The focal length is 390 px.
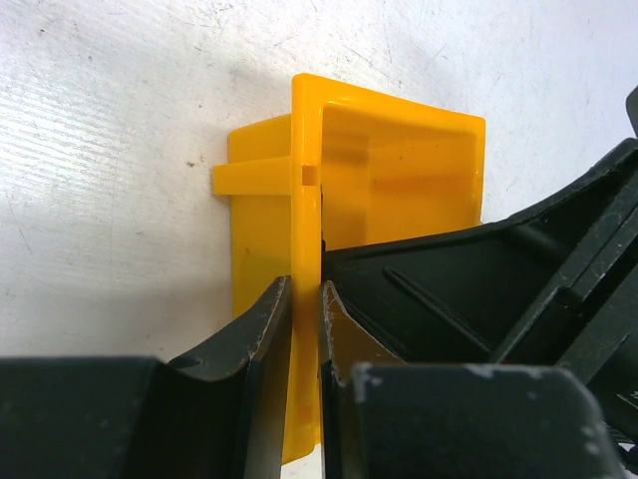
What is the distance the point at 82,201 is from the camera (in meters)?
0.16

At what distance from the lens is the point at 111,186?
0.17m

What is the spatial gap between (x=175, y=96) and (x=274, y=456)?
0.517 ft

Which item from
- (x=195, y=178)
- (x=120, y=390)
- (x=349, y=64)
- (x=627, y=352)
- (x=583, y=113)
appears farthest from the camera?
(x=583, y=113)

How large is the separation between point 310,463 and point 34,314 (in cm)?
18.7

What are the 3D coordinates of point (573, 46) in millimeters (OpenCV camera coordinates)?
(293, -225, 442)

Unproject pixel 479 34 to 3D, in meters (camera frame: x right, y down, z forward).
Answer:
(0.137, -0.176, 0.327)

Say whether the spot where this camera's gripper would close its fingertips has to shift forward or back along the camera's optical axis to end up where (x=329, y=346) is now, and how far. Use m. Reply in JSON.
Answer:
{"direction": "back", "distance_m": 0.064}

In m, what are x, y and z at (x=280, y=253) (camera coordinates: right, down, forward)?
(-0.015, 0.004, 0.162)

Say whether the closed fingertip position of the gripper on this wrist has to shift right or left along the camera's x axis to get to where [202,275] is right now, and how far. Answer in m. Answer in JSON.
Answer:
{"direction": "left", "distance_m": 0.053}

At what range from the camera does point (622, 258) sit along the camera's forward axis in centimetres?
11.2

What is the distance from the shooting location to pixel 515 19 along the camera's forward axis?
35.9cm

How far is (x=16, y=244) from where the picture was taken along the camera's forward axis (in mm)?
151

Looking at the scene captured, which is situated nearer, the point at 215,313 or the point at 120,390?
the point at 120,390

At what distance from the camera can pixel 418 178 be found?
22.7 centimetres

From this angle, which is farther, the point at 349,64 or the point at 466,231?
the point at 349,64

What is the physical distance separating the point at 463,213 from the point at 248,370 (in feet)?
0.56

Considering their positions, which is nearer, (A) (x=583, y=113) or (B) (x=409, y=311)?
(B) (x=409, y=311)

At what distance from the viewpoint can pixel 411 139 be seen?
0.692 ft

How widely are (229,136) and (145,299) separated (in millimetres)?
89

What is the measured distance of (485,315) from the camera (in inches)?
5.38

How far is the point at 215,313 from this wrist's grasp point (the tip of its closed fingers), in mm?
76

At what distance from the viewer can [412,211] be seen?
233 mm

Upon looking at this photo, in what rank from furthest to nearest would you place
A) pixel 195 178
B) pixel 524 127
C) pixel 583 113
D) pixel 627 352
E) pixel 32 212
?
1. pixel 583 113
2. pixel 524 127
3. pixel 195 178
4. pixel 32 212
5. pixel 627 352

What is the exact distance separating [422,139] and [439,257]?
0.09m

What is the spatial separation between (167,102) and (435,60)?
0.681 ft

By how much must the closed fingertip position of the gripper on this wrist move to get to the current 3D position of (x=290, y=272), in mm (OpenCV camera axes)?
(-6, -6, 7)
